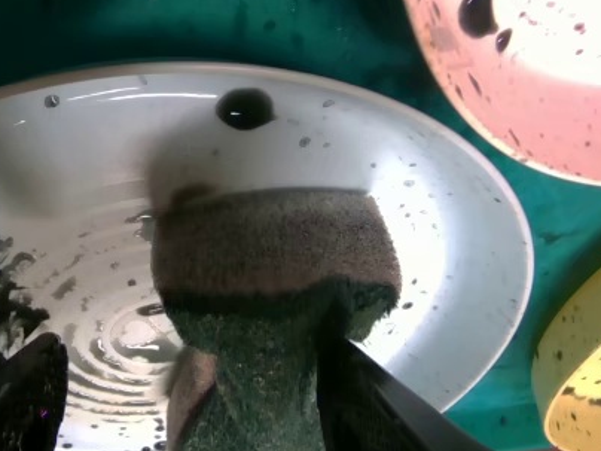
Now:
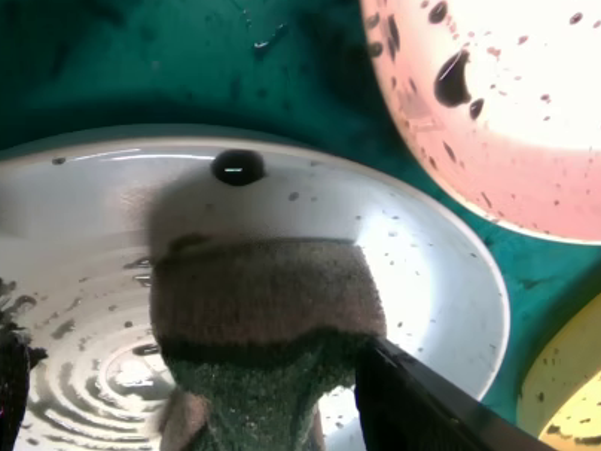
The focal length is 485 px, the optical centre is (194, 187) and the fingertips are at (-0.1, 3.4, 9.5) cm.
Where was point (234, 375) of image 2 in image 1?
[239, 327]
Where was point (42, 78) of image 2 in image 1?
[32, 10]
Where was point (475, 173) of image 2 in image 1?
[502, 109]
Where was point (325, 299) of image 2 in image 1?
[336, 249]
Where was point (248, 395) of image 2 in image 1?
[255, 347]
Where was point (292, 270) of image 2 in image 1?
[301, 219]
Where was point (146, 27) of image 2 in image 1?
out of view
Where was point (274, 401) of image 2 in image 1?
[283, 354]
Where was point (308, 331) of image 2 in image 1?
[318, 280]
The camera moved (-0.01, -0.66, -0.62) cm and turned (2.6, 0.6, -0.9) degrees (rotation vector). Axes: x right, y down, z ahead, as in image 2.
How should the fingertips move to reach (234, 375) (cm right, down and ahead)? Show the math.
Match in image 1: (239, 327)
Lens distortion: small
Without the rotation = (239, 327) rotated by (-2.6, -0.6, 0.9) degrees = (232, 352)
Parallax in y = 352 - 375 = -23 px
Pixels from centre = 352 - 187 = 165 px
Depth = (focal length × move down - pixels from centre × move ahead) / parallax = (485 × (-0.66) - 165 × (-0.62)) / (-23) = (-320.1 - (-102.3)) / (-23) = -217.8 / (-23) = 9.5 cm
Right of the camera = (x - centre x) × depth / focal length = (234 - 194) × 9.5 / 485 = 0.8 cm
Down from the camera = (y - centre y) × depth / focal length = (375 - 187) × 9.5 / 485 = 3.7 cm
From the fingertips = (right, down, depth) - fingertips = (0.8, 3.7, 9.5) - (-0.1, 3.4, 9.5) = (0.9, 0.3, 0.0) cm
Between the fingers? yes
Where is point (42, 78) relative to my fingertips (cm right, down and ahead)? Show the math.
Match in image 1: (32, 10)
Lens distortion: small
Without the rotation = (32, 10) rotated by (-2.6, -0.6, 0.9) degrees = (31, 31)
Parallax in y = 31 - 78 = -47 px
Pixels from centre = 31 - 187 = -156 px
Depth = (focal length × move down - pixels from centre × move ahead) / parallax = (485 × (-0.66) - (-156) × (-0.62)) / (-47) = (-320.1 - 96.72) / (-47) = -416.82 / (-47) = 8.9 cm
Right of the camera = (x - centre x) × depth / focal length = (42 - 194) × 8.9 / 485 = -2.8 cm
Down from the camera = (y - centre y) × depth / focal length = (78 - 187) × 8.9 / 485 = -2.0 cm
From the fingertips = (right, down, depth) - fingertips = (-2.8, -2.0, 8.9) - (-0.1, 3.4, 9.5) = (-2.7, -5.4, -0.6) cm
Between the fingers? no
